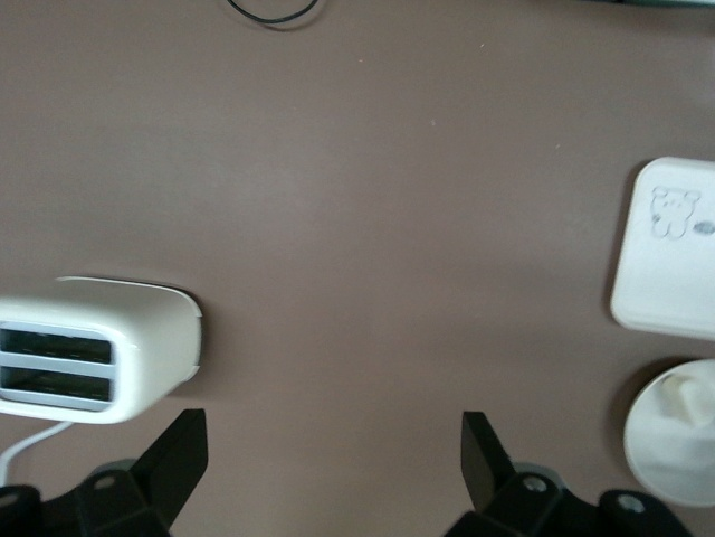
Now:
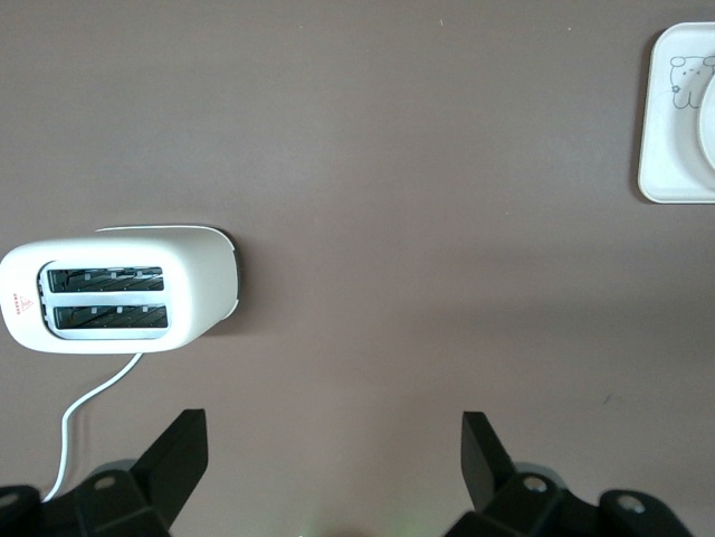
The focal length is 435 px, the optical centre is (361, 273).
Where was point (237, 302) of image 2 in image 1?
[197, 368]
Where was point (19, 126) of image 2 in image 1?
[5, 165]
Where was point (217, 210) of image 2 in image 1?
[188, 273]
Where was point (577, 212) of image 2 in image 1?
[547, 323]
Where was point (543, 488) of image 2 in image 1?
on the gripper
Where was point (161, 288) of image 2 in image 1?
[108, 361]
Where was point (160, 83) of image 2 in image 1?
[149, 143]
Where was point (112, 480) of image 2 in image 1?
on the gripper
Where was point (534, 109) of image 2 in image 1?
[515, 217]
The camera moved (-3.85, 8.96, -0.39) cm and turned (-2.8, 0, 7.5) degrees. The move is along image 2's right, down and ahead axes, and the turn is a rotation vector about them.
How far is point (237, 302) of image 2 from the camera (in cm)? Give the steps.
In image 1: (197, 368)
Lens distortion: small
Corrected for the turn = (197, 368) rotated by (2.8, 0, -7.5) degrees = (211, 366)
Disparity in y = 366 - 302 = 64 px
Pixels from centre = 366 - 273 = 93 px
Depth = (focal length × move down - pixels from centre × move ahead) / disparity = (435 × 8.96 - 93 × (-0.39)) / 64 = (3897.6 - (-36.27)) / 64 = 3933.87 / 64 = 61.5 cm
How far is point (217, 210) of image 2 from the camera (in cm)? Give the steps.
In image 1: (188, 273)
Lens distortion: small
Corrected for the turn = (188, 273) rotated by (2.8, 0, -7.5) degrees = (188, 274)
Disparity in y = 274 - 210 = 64 px
Pixels from centre = 274 - 273 = 1 px
Depth = (focal length × move down - pixels from centre × move ahead) / disparity = (435 × 8.96 - 1 × (-0.39)) / 64 = (3897.6 - (-0.39)) / 64 = 3897.99 / 64 = 60.9 cm
